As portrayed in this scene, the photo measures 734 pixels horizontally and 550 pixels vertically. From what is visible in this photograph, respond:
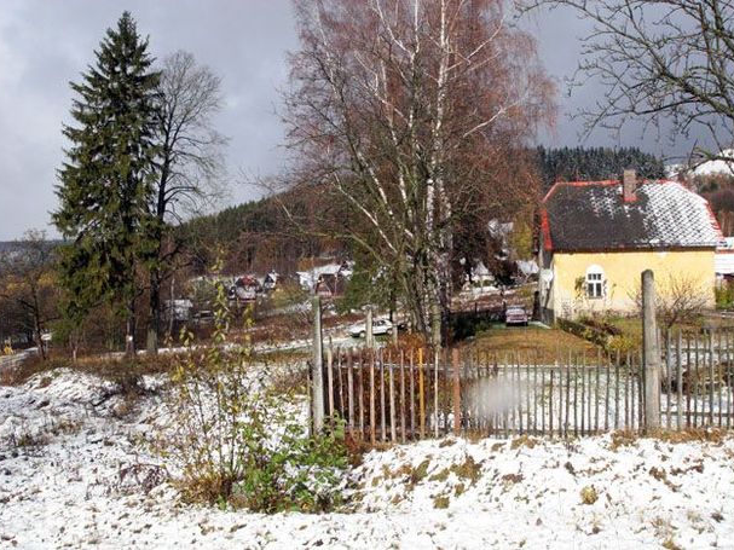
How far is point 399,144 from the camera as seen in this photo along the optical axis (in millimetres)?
13662

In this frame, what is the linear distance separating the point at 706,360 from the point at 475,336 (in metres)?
16.2

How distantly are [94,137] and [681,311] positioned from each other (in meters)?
22.4

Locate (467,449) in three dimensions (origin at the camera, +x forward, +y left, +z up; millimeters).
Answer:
(8572, -1323, -2293)

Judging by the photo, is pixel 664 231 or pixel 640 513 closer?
pixel 640 513

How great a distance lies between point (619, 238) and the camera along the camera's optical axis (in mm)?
30356

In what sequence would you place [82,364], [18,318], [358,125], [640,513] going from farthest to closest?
[18,318] > [82,364] > [358,125] > [640,513]

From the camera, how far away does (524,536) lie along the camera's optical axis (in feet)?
19.8

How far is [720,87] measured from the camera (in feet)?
29.9

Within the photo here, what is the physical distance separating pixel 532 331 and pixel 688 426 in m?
17.8

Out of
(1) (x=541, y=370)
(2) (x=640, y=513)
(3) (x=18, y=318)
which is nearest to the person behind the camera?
(2) (x=640, y=513)

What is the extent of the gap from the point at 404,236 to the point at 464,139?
9.64 ft

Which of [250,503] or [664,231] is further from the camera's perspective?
[664,231]

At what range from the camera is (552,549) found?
5629 millimetres

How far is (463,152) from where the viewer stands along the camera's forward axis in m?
14.9

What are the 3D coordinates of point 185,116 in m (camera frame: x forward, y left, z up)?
(28.19, 7.79, 6.81)

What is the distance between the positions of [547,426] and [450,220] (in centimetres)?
600

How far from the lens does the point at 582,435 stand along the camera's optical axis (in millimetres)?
8739

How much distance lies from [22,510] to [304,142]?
9.39 meters

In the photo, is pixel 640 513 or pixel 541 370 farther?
pixel 541 370

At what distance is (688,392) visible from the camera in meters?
8.54

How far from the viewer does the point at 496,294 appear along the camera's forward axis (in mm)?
58427

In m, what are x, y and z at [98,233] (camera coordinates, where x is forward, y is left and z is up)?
(26.60, 10.86, 1.66)
